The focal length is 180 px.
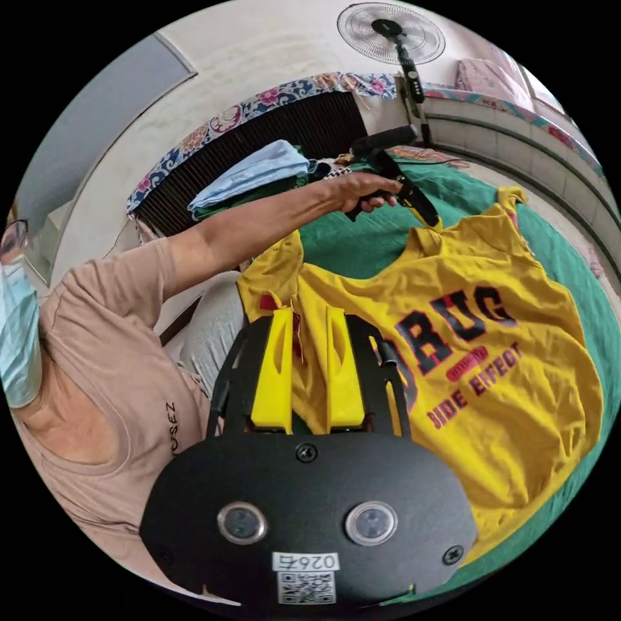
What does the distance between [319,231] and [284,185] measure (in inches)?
11.26

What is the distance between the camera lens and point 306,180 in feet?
2.35

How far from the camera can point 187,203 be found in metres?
1.07

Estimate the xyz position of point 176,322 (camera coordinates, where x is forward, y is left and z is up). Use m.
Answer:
(1.908, 1.715, -0.088)

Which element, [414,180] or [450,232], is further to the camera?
[414,180]

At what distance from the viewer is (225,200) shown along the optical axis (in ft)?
2.22

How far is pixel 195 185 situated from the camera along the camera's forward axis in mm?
1001

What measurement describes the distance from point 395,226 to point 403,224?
1.32 inches

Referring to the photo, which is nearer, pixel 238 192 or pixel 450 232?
pixel 450 232

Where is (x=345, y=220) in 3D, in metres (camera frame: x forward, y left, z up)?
(0.681, -0.127, 0.388)

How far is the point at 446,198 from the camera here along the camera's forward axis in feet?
1.79

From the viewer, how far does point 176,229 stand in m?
1.20

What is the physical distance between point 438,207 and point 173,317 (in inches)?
106.16

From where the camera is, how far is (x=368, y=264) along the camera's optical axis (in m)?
0.52

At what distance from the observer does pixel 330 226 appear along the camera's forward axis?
698 mm

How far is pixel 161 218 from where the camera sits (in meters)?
1.05

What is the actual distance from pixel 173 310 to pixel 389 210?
2.50 meters

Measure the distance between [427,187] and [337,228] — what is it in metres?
0.49

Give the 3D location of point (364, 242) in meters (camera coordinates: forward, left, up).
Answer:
(0.576, -0.172, 0.248)

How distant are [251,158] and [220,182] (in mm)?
250
